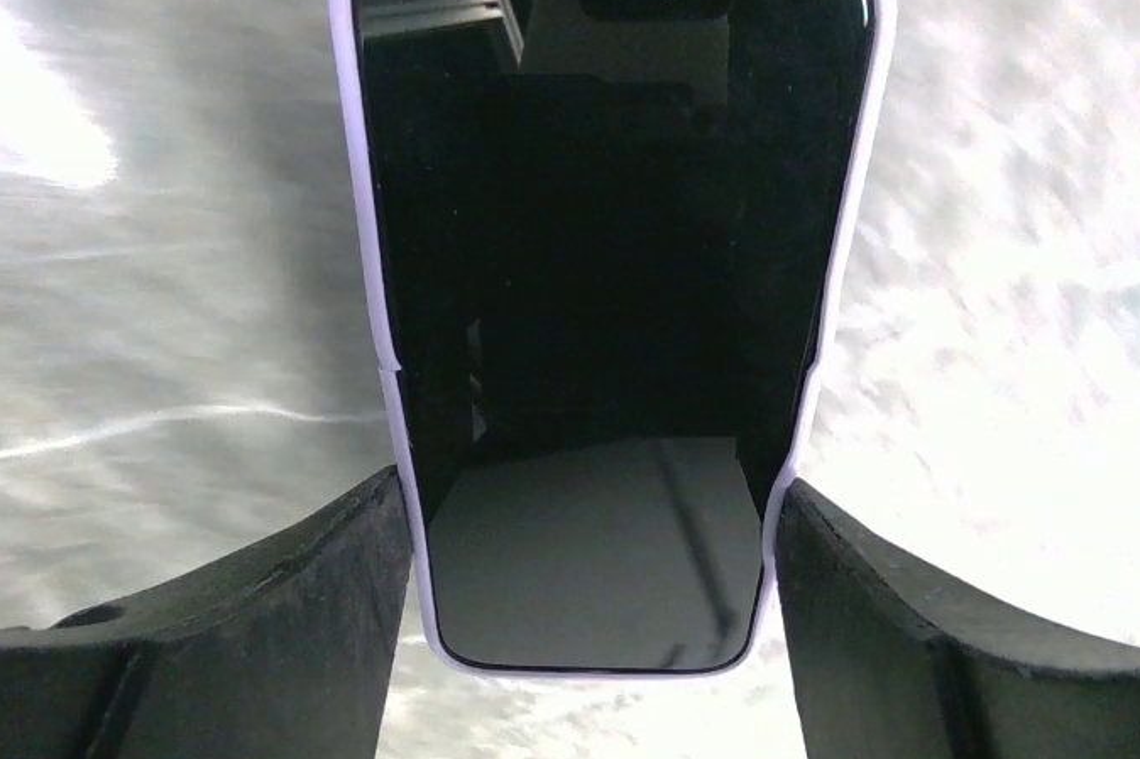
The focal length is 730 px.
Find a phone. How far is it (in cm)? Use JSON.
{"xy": [609, 139], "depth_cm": 10.6}
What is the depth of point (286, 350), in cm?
15.7
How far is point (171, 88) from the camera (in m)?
0.126
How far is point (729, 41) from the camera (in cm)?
9.9
